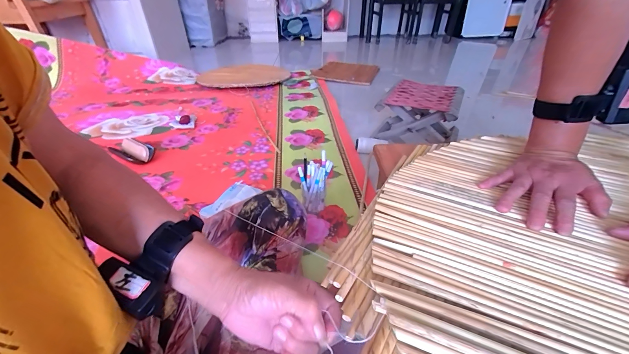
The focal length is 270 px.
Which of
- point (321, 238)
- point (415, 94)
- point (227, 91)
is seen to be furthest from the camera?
point (227, 91)

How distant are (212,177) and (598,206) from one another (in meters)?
0.843

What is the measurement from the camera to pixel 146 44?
6.278ft

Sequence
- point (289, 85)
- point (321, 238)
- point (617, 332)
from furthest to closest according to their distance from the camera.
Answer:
point (289, 85) > point (321, 238) > point (617, 332)

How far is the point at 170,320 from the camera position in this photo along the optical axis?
0.367 meters

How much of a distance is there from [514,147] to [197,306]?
1.868ft

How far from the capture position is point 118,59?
163.1 cm

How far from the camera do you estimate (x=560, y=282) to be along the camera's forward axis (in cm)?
26.3

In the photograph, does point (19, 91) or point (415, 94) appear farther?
point (415, 94)

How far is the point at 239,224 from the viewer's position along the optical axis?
0.456 meters

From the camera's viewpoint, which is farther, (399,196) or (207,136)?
(207,136)

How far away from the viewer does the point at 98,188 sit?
27.9 cm

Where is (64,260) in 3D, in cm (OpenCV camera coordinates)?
(-17.8, 6.0, 19.4)

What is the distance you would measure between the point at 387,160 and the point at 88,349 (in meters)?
0.437

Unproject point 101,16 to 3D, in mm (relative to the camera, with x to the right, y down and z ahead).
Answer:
(-1413, -1063, 1808)

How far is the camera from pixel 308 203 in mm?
680

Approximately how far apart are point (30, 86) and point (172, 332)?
319 mm

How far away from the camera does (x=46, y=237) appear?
18.2cm

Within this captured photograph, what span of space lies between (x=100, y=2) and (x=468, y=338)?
8.193 feet

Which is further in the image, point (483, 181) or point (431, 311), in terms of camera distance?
point (483, 181)

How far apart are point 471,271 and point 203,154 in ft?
2.886

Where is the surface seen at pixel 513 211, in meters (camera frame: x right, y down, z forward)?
(0.255, 0.044, 0.348)

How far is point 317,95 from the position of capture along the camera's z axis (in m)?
1.442
